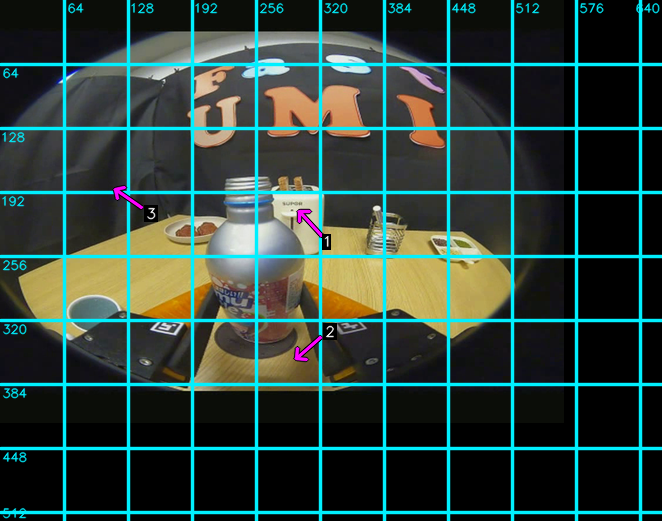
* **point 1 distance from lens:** 0.398 m
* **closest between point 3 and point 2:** point 2
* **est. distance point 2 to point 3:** 0.968 m
